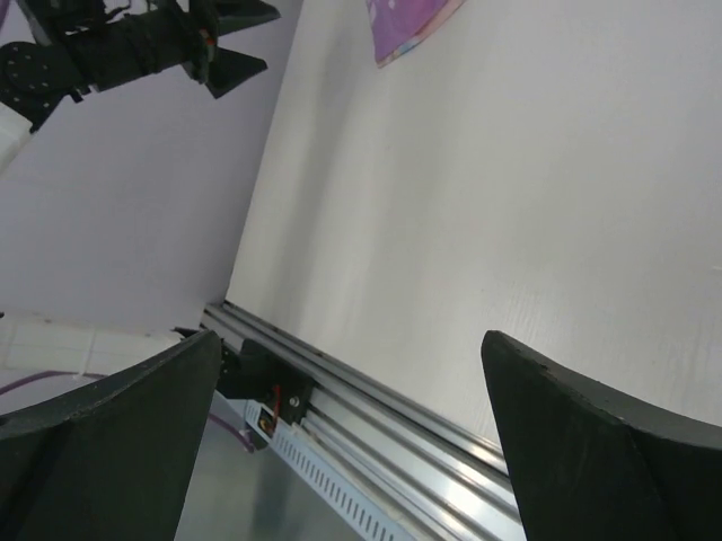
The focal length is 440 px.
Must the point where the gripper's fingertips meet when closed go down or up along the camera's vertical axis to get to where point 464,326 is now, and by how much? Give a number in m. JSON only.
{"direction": "down", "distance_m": 0.029}

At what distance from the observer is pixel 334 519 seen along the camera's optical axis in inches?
19.63

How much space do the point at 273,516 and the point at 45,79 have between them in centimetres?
56.2

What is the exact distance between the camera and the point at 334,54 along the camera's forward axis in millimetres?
692

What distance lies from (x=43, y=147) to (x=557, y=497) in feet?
2.747

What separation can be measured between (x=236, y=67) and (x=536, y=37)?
1.126 feet

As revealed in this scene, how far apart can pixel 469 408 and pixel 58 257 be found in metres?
0.700

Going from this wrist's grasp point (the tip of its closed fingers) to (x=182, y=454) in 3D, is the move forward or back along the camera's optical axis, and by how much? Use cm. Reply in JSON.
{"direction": "back", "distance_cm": 3.4}

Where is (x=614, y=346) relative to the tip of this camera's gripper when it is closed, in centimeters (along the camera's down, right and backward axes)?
(3.2, 18.7, -16.8)

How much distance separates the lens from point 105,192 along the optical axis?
74.8 cm

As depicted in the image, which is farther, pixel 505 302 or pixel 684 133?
pixel 505 302

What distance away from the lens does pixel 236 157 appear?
871mm

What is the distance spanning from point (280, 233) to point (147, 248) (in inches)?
10.98

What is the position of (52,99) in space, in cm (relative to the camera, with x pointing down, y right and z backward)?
(-16.4, -29.0, -41.0)

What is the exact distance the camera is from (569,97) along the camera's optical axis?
37.9 centimetres

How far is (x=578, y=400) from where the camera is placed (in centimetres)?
8.7

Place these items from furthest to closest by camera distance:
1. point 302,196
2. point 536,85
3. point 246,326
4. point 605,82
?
point 246,326, point 302,196, point 536,85, point 605,82

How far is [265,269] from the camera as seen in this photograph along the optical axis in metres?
0.727

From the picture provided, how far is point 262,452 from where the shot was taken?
2.073ft

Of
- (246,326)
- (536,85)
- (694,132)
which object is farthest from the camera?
(246,326)

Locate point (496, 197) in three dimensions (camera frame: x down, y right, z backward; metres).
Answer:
(-0.072, 0.128, -0.416)

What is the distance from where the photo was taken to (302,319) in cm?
62.2

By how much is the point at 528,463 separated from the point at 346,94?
2.029ft

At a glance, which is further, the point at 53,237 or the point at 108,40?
the point at 53,237

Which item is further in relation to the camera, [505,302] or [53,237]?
[53,237]

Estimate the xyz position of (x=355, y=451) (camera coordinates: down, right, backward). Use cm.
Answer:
(19.9, -0.6, -49.4)

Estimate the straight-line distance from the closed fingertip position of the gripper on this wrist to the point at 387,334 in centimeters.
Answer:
34.9
